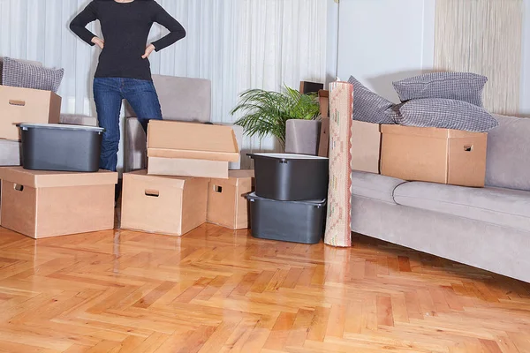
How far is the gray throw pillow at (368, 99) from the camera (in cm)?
310.9
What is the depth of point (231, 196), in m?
3.367
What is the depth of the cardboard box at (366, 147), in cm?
312.5
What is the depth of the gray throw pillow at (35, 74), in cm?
364.8
